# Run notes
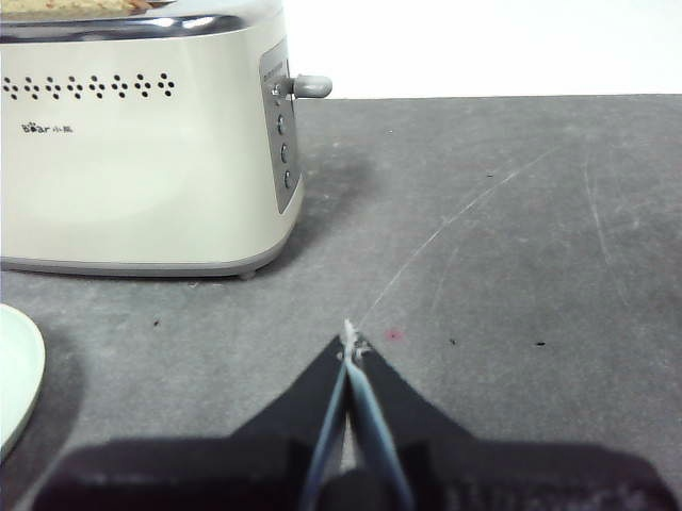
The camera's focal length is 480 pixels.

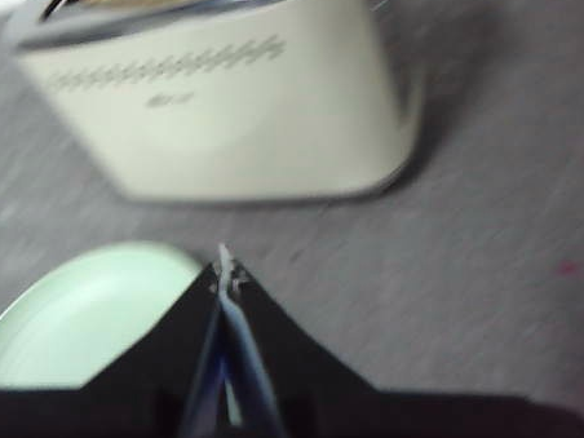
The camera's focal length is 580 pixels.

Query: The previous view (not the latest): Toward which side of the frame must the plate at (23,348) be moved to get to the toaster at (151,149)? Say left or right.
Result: Right.
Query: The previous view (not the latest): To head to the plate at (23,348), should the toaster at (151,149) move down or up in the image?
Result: Down.
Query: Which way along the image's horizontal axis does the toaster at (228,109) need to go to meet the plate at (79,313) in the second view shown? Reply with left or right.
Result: Left.
